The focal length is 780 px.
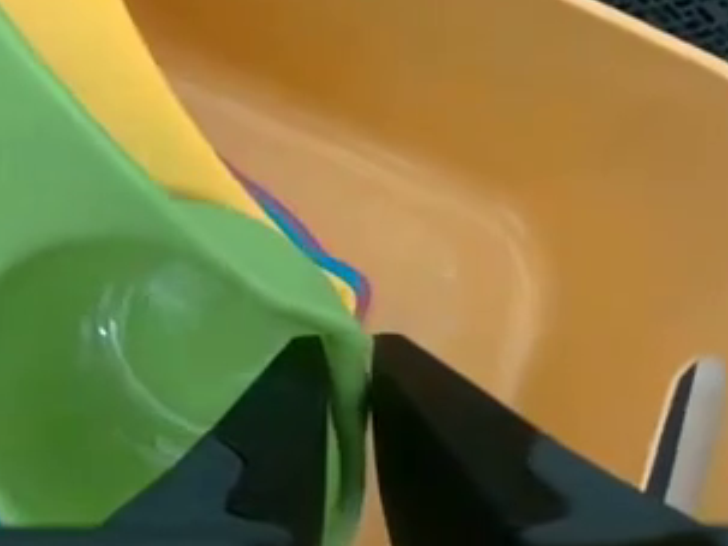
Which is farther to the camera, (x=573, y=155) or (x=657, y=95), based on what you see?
(x=573, y=155)

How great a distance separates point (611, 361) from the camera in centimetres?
18.7

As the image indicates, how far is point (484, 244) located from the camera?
0.701 ft

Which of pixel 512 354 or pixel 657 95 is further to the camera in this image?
pixel 512 354

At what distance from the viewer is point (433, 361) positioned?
9.8cm

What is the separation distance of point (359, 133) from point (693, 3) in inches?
18.29

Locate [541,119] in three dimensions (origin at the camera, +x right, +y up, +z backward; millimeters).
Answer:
(38, 34, -175)

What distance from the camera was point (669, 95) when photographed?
0.16m

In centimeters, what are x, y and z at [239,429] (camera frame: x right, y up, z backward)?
(-1.2, -1.5, -7.5)

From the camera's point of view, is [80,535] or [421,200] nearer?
[80,535]

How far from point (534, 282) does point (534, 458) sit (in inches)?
5.75

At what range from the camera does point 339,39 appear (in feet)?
0.55

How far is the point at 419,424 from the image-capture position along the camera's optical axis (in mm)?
82

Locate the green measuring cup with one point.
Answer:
[106,374]

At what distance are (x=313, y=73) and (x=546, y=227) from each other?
0.07m

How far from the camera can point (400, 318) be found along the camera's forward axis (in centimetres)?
20.5

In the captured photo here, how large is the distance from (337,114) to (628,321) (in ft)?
0.28

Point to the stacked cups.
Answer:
(301, 265)

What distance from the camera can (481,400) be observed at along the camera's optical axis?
0.282ft
